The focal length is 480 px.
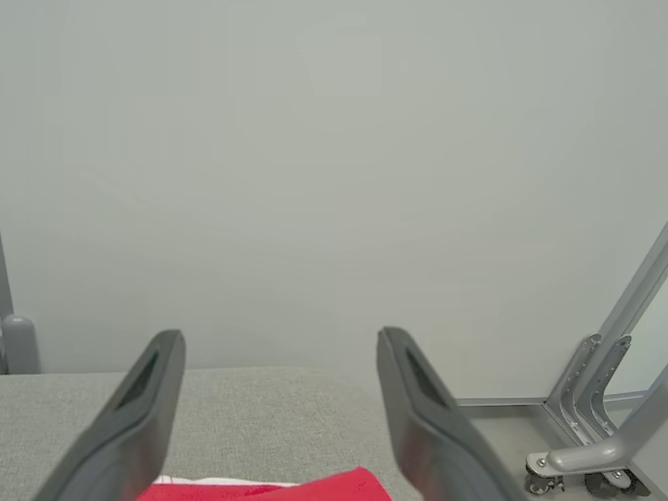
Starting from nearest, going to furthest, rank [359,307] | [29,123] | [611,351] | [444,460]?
[444,460] < [29,123] < [359,307] < [611,351]

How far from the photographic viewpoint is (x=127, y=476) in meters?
0.071

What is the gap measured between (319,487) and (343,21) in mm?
481

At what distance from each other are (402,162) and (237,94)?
0.241 m

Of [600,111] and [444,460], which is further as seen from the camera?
[600,111]

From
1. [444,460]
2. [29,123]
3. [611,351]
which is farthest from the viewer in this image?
[611,351]

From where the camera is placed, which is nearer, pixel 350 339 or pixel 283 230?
pixel 283 230

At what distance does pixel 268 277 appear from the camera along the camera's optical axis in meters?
0.695

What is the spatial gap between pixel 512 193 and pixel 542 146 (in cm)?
7.5

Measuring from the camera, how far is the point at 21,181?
1.719 feet

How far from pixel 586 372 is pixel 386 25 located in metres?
0.797

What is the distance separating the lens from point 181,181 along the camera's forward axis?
0.584 meters

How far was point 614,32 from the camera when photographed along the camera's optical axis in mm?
662

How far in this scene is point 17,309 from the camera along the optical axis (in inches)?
23.60

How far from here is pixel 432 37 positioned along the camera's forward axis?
594 millimetres

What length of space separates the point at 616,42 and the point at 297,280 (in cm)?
53.1

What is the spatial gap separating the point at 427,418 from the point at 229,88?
53.3 cm

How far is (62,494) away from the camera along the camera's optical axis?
6.1 cm

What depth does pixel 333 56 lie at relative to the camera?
0.569 m

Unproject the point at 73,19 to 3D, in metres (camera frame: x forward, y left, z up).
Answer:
(0.465, 0.268, 0.239)

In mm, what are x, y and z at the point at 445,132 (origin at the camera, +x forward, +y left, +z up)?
(664, -146, 156)

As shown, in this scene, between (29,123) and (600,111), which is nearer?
(29,123)

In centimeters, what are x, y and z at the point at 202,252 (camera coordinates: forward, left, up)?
(64.3, 18.1, -0.3)
